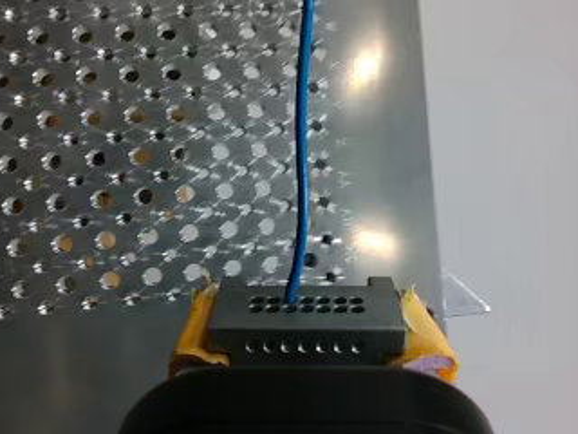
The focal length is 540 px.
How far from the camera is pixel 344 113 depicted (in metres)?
0.286

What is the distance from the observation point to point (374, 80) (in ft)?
0.947

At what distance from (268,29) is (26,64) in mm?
118

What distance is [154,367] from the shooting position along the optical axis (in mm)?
270

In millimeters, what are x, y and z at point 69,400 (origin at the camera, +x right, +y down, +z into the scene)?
(-106, 89, 265)

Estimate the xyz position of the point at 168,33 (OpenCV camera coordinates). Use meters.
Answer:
(-0.060, -0.091, 0.275)

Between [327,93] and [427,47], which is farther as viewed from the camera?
[427,47]

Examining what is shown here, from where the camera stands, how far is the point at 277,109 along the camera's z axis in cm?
28.1

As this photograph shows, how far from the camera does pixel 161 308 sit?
27.1 centimetres

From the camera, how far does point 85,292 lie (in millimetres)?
266

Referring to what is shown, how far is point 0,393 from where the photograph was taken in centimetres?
26.0

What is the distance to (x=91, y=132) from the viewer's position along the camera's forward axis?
268mm

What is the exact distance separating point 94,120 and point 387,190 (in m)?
0.152

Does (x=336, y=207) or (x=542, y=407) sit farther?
(x=542, y=407)

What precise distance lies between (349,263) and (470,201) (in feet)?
0.289

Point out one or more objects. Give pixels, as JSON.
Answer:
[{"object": "black connector", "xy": [307, 317]}, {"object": "blue cable", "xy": [302, 136]}]

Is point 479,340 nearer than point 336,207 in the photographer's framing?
No

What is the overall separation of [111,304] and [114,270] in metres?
0.017
